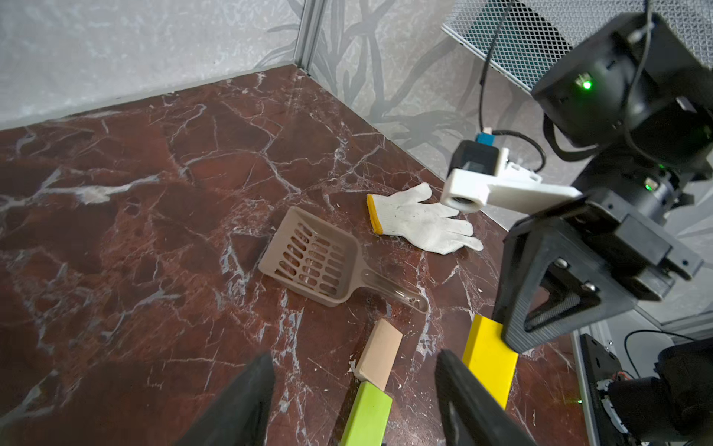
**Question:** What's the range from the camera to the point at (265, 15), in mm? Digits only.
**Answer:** 473

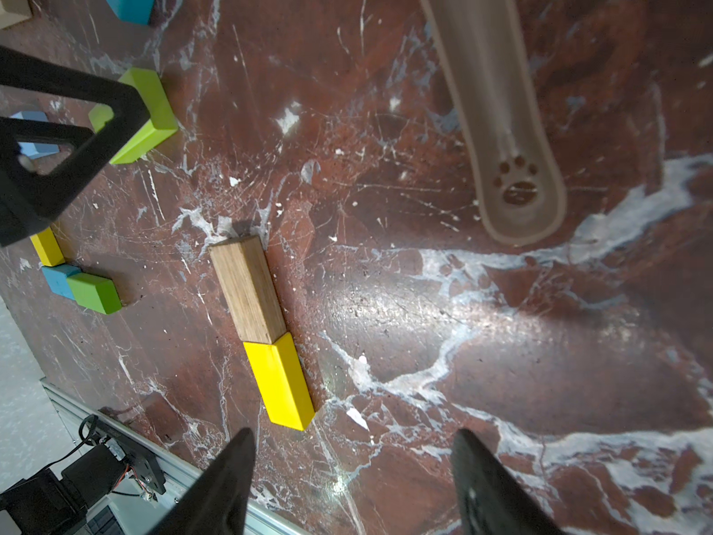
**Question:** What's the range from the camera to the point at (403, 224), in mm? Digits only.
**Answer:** 131

